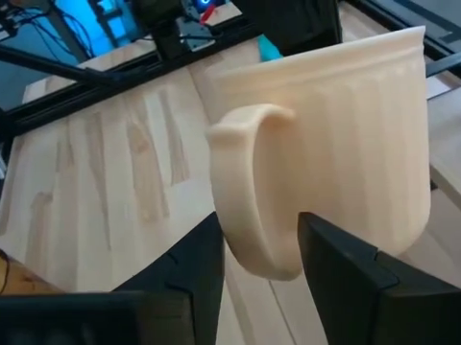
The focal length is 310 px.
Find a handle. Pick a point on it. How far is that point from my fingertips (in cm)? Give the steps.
Where the fingertips would meet: at (269, 226), depth ≈ 10.9 cm
Handle: at (256, 214), depth ≈ 8.8 cm
Ahead = object depth - fingertip depth = 8.8 - 10.9 = -2.1 cm
Right of the fingertips ≈ -0.6 cm
Down from the fingertips ≈ -0.7 cm
Straight-line distance = √(ahead² + right² + down²) = √((-2.1)² + (-0.6)² + (-0.7)²) = 2.3 cm
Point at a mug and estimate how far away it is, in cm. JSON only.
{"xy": [319, 137], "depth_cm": 10.5}
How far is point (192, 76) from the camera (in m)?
0.599
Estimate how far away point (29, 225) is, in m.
0.464
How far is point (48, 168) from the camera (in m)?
0.534
